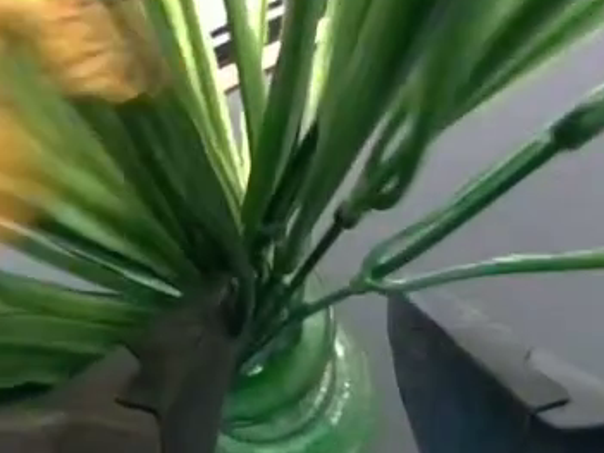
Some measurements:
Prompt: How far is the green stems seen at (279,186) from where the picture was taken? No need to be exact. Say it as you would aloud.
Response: Eleven centimetres

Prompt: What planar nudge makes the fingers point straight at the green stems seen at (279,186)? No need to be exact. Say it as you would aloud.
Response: One centimetre left, two centimetres up

